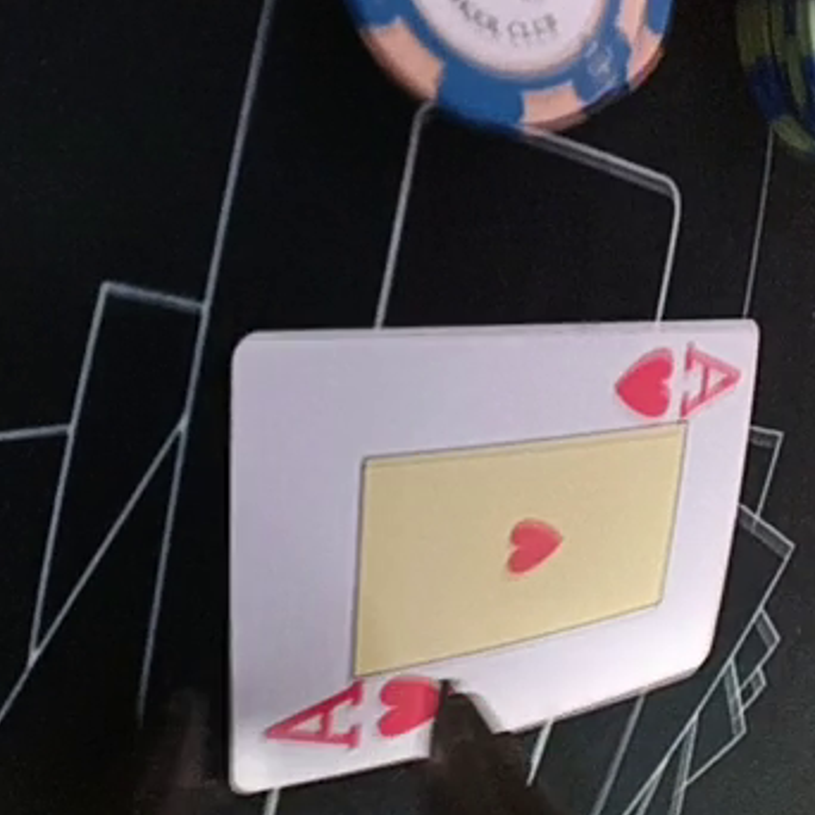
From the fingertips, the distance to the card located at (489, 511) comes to 4 cm.
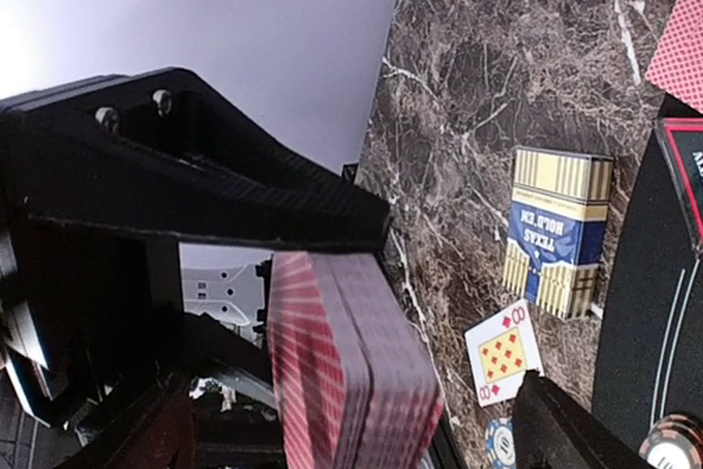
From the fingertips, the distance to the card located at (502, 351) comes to 26 cm.
